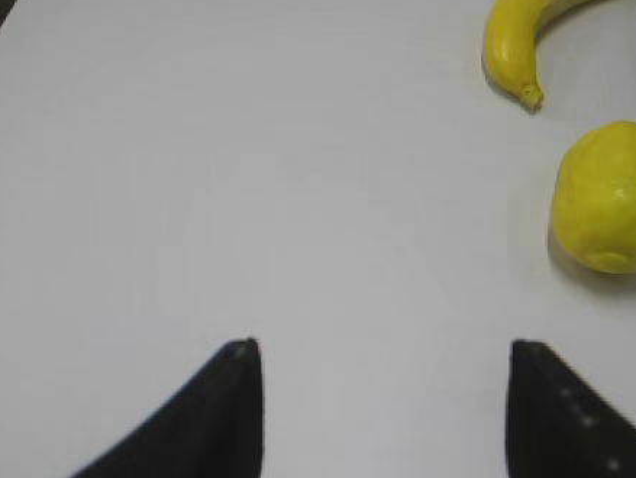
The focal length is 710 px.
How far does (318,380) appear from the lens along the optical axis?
380 mm

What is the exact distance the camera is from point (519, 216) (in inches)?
16.71

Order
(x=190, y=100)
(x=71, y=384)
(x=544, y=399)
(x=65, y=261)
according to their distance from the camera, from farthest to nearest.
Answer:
1. (x=190, y=100)
2. (x=65, y=261)
3. (x=71, y=384)
4. (x=544, y=399)

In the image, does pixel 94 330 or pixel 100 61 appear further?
pixel 100 61

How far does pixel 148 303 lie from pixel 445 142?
0.695 feet

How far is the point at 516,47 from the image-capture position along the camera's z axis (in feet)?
1.544

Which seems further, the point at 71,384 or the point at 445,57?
the point at 445,57

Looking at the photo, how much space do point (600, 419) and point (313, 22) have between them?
1.639 ft

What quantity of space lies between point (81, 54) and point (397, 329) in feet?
1.098

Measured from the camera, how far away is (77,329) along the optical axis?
41.2cm

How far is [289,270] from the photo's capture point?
16.53 inches

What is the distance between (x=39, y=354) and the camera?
1.332 feet

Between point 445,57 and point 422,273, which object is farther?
point 445,57

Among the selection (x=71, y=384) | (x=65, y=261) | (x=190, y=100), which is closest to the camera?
(x=71, y=384)

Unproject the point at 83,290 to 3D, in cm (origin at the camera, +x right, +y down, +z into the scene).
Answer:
(-13.5, 2.9, 42.7)

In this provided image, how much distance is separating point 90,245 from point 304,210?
0.131 metres

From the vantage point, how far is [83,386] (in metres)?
0.392

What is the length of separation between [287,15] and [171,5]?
0.316 feet

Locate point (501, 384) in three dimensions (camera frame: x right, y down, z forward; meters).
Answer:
(0.095, 0.075, 0.367)

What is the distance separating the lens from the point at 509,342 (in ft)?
1.246

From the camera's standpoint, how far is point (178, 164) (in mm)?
476

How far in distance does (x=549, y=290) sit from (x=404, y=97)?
0.577 feet

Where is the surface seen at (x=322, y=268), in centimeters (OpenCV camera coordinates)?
(0.3, 1.7, 41.8)
